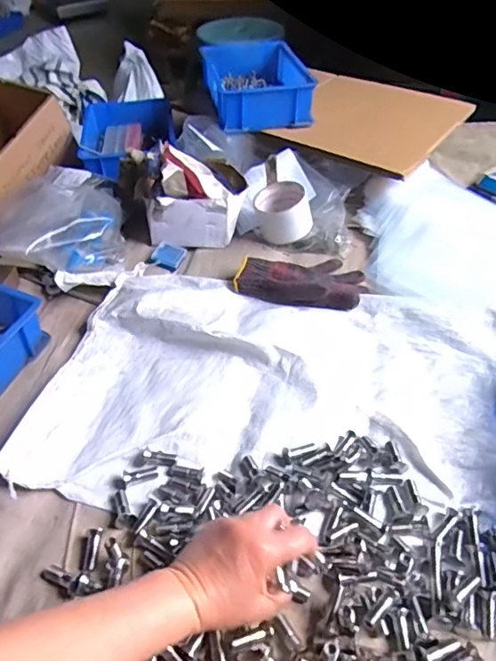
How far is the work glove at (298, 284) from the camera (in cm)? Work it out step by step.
Endpoints: (232, 277), (367, 290)
Real span ≈ 18.9 cm
Span in pixels = √((367 - 232)² + (290 - 277)²) = 136 px
Focal length ≈ 530 px
Distance = focal length · real span / span in pixels = 530 · 18.9 / 136 = 73.7 cm
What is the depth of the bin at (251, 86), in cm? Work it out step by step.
Endpoints: (205, 83), (316, 83)
Real span ≈ 21.1 cm
Span in pixels = 316 - 205 = 111 px
Distance = focal length · real span / span in pixels = 530 · 21.1 / 111 = 100.7 cm
